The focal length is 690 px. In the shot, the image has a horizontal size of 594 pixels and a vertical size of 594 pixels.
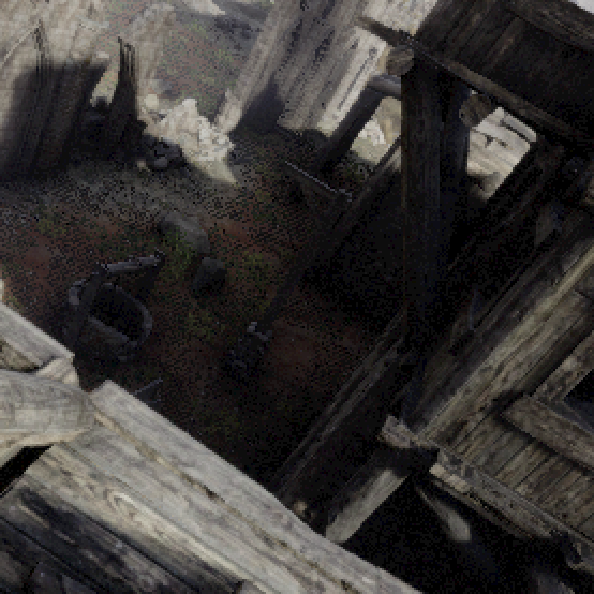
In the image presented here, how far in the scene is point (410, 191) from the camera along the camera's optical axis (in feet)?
30.0

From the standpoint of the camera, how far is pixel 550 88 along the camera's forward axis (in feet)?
28.3

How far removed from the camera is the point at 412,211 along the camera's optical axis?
30.1 feet

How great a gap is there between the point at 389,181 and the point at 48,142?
9604 millimetres

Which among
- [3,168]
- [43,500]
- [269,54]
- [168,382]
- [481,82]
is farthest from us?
[269,54]

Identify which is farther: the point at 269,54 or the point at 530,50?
the point at 269,54

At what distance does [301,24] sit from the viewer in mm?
29921

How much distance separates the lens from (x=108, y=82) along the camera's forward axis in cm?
3080

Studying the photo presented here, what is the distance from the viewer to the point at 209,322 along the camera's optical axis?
17788 millimetres

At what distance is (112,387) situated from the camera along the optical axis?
5.27 meters

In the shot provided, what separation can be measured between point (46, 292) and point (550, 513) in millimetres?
11795

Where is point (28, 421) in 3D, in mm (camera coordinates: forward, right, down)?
(3550, -1479, 679)

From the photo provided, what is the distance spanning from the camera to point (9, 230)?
1653 centimetres

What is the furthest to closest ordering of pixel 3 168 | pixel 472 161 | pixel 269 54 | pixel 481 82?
pixel 269 54, pixel 472 161, pixel 3 168, pixel 481 82

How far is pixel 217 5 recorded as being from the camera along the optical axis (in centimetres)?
5230

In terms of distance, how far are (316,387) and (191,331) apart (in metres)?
3.46

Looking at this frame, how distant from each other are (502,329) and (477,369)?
447 millimetres

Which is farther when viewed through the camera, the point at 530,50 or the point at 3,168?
the point at 3,168

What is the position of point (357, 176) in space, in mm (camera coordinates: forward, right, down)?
(33019, 2344, -4918)

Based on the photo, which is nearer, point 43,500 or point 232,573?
point 43,500

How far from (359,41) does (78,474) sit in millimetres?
35610

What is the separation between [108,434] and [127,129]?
19.0m

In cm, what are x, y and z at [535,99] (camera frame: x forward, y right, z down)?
(866, 250, -201)
